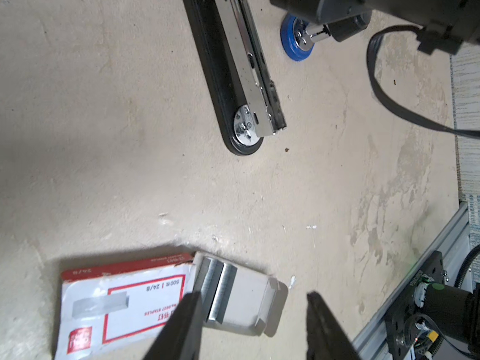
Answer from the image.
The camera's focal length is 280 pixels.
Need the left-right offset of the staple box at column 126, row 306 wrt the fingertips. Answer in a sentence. The lateral move that lines the hand up with the staple box at column 126, row 306 is 65 mm to the left.
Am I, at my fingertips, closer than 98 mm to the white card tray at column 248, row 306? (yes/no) No
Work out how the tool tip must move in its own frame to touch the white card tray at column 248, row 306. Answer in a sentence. In the tool frame, the offset from the fingertips to the white card tray at column 248, row 306 is 1 mm to the left, 112 mm down and 82 mm forward.
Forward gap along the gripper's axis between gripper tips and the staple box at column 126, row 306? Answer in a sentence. Counting only the direction the gripper points, the staple box at column 126, row 306 is ahead of the jaw tips by 39 mm.
